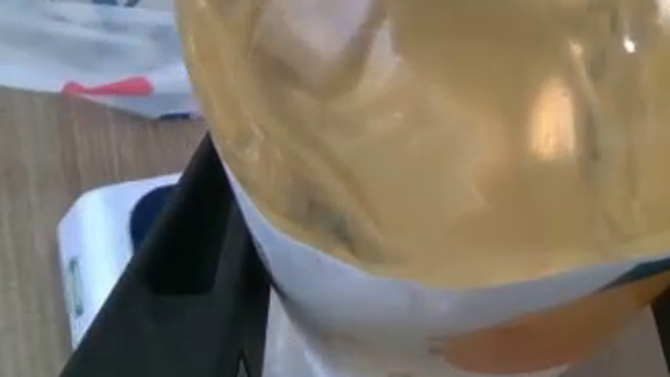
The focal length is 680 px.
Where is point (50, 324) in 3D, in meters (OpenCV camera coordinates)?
(-0.091, 0.043, 0.231)

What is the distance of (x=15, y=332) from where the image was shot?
22.7 cm

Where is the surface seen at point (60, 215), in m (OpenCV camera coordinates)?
(-0.093, 0.008, 0.239)

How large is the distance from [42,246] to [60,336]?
0.099 feet

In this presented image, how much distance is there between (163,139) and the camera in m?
0.26

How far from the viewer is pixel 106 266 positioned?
19.9 centimetres

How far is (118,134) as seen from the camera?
252 millimetres

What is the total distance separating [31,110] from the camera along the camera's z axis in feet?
0.80

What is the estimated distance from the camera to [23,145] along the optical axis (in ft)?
0.79

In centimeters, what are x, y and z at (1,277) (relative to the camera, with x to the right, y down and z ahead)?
(-10.7, 2.8, 22.8)

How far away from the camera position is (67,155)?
9.59 inches

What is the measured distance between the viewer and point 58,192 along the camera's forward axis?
240mm

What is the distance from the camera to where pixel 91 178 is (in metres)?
0.25
